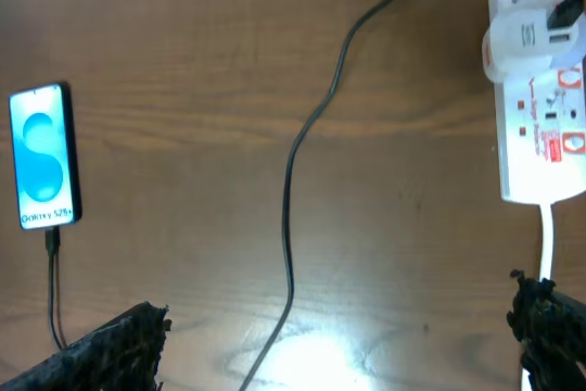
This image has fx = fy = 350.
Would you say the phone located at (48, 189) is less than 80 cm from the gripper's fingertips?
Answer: Yes
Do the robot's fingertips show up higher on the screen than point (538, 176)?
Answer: No
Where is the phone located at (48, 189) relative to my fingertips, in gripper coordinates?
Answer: 30.6 cm to the left / 8.4 cm down / 27.8 cm forward
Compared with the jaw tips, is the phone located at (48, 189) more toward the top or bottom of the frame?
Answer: Top
